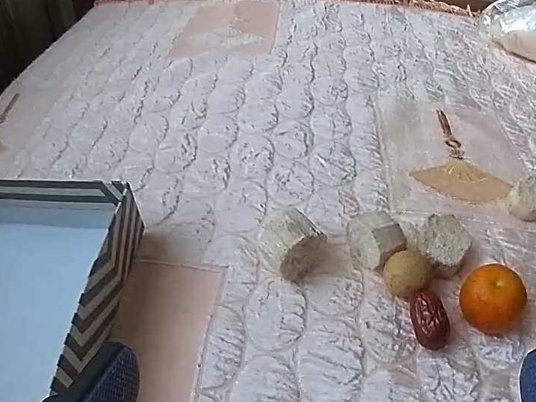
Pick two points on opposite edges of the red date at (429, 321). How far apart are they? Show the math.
Real size ≈ 2.9 cm
Opposite edges: (422, 291), (437, 349)
Size in pixels = √((437 - 422)² + (349 - 291)²) = 60 px
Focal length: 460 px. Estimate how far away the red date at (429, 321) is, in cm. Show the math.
Depth = focal length × real size / size in pixels = 460 × 2.9 / 60 = 22.2 cm
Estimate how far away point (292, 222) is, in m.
0.228
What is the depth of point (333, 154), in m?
0.309
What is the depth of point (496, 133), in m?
0.341
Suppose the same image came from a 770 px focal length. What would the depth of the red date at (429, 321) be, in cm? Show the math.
Depth = focal length × real size / size in pixels = 770 × 2.9 / 60 = 37.2 cm
